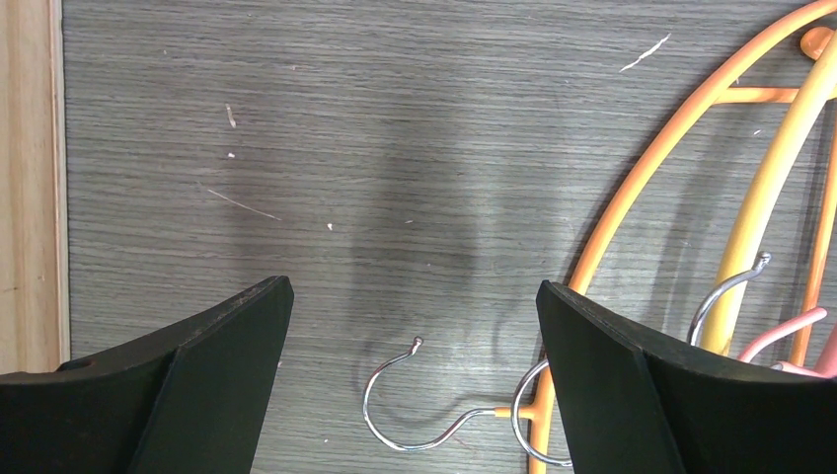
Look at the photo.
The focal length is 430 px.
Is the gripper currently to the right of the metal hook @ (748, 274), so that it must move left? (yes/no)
no
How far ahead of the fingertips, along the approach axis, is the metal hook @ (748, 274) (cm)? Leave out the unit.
1.5
